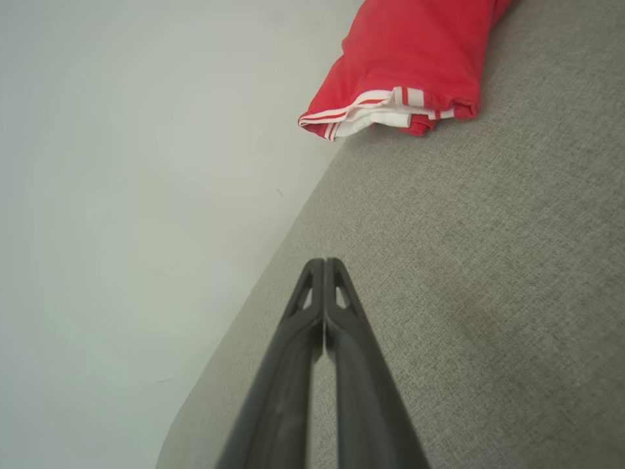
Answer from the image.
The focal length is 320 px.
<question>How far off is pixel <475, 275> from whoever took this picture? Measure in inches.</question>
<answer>Approx. 6.7 in.</answer>
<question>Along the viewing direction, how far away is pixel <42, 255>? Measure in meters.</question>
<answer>Approx. 0.567 m.</answer>
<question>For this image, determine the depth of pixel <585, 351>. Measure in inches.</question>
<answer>Approx. 4.5 in.</answer>
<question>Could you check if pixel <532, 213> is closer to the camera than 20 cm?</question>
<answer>Yes.</answer>
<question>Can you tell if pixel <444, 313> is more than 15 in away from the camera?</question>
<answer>No.</answer>
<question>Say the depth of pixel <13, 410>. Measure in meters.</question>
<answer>Approx. 0.704 m.</answer>
